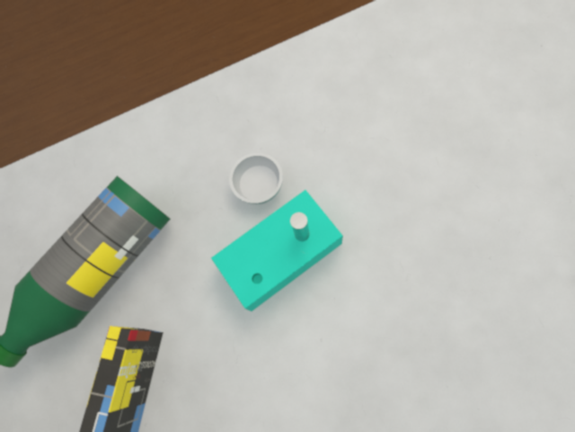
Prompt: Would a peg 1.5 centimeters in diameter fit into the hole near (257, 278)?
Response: No

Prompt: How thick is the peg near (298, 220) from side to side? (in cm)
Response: 1.4

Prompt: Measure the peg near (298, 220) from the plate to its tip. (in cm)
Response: 4.5

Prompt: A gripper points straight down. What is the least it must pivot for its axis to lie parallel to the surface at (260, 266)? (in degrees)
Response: 90

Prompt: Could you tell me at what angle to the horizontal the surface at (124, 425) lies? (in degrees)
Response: 90

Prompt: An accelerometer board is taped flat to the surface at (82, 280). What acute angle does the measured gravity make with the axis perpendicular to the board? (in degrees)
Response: 45

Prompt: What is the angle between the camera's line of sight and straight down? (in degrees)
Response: 18

